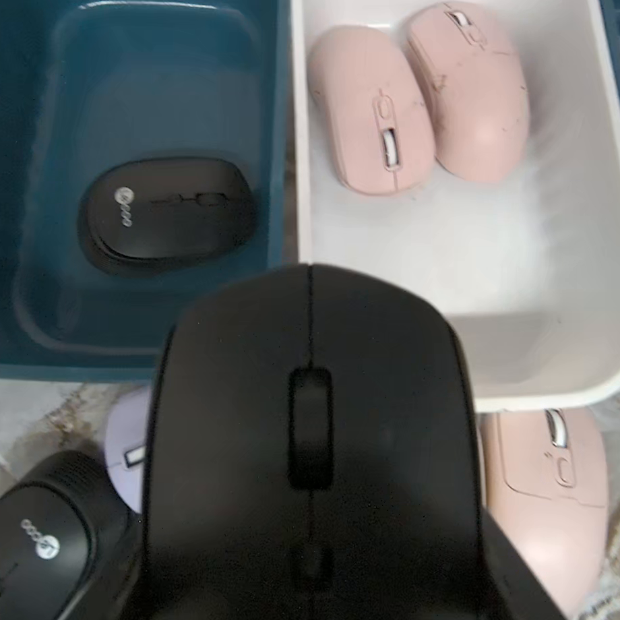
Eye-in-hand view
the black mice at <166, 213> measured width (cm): 6
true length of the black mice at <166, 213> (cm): 9
